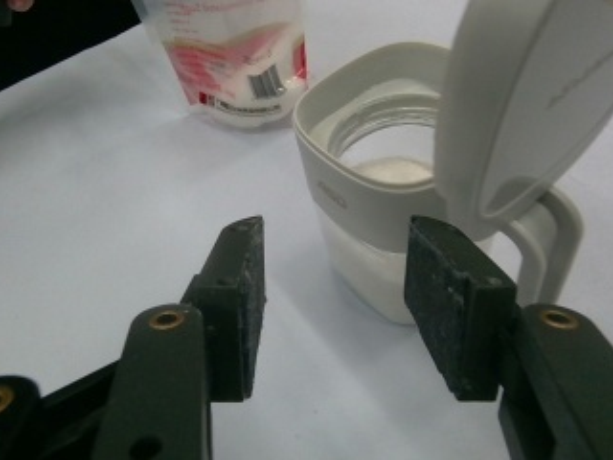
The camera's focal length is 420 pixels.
pixel of the handle = (550, 246)
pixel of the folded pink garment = Folded pink garment not visible.
